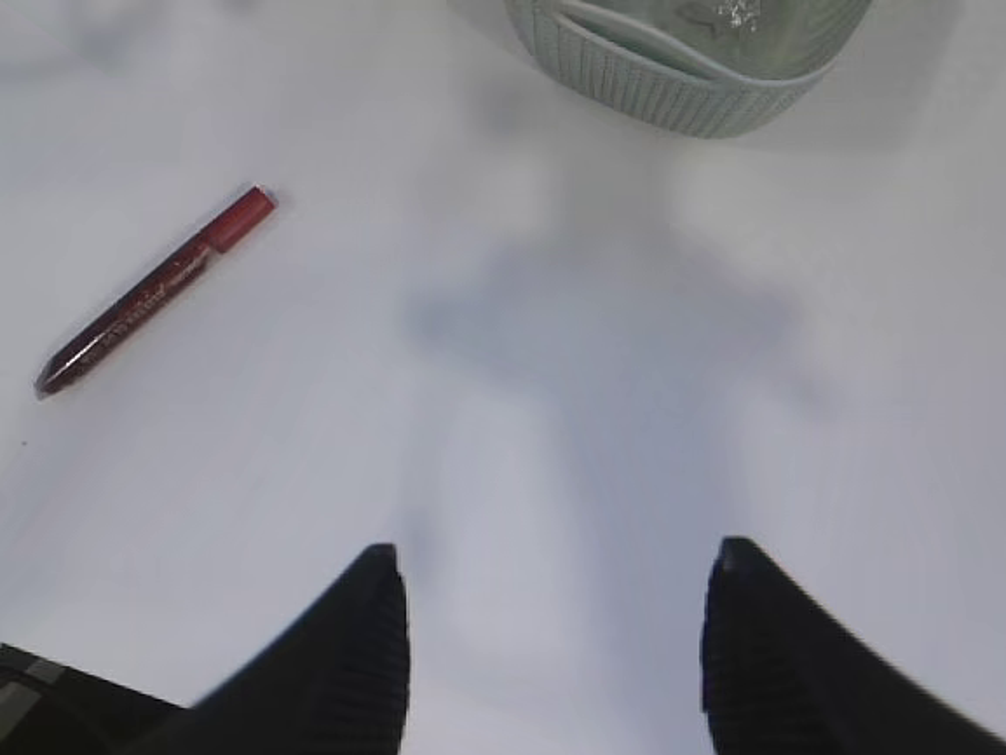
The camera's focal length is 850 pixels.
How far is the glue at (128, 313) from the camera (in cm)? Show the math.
Physical span ≈ 13.0 cm
Opposite edges: (37, 392), (267, 194)
Apparent span = √((267 - 37)² + (392 - 194)²) = 303 px
Depth = focal length × physical span / apparent span = 850 × 13.0 / 303 = 36.5 cm
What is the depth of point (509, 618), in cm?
38.0
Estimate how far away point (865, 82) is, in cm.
41.7
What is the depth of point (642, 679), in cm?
37.9
